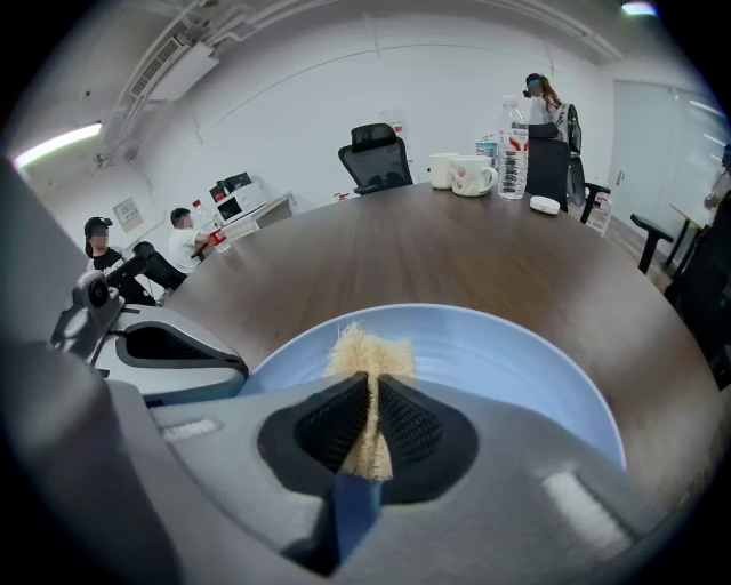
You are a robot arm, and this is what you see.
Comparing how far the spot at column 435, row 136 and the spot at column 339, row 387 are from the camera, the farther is the spot at column 435, row 136.
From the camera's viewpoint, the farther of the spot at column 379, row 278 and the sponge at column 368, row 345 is the spot at column 379, row 278.
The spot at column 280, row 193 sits 218.2 cm from the camera.
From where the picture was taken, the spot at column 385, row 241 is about 28.0 cm away.
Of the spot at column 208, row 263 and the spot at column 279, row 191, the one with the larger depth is the spot at column 279, row 191.
